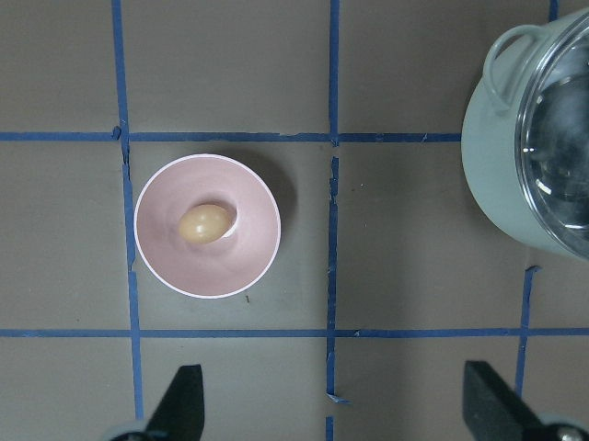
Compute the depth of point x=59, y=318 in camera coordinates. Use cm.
51.7 cm

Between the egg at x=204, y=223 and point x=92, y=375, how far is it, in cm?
25.4 cm

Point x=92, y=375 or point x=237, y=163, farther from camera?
point x=92, y=375

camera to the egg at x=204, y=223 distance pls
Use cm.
46.4 cm

